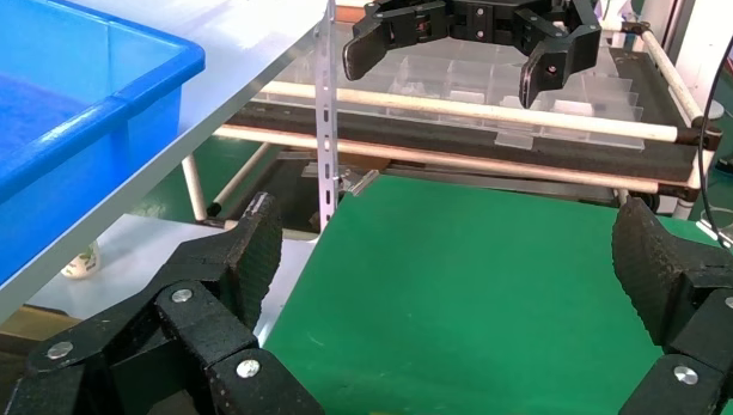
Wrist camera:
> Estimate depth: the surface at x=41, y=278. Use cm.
about 28.2 centimetres
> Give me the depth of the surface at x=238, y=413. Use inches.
about 3.3 inches
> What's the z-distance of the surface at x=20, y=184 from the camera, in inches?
about 9.6 inches
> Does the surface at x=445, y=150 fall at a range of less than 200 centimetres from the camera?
yep
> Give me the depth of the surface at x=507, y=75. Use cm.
about 111.6 centimetres
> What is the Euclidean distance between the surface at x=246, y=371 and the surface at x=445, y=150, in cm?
about 92.5 centimetres
